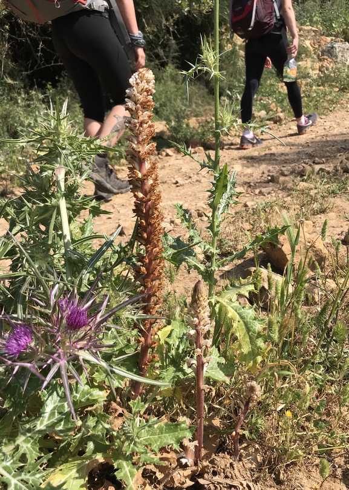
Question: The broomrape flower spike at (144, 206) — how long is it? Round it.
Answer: I'd put the broomrape flower spike at (144, 206) at 0.5 m.

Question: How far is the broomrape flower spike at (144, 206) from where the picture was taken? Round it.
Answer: 1.1 m, roughly.

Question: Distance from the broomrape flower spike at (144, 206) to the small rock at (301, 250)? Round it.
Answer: I'd say 0.5 m.

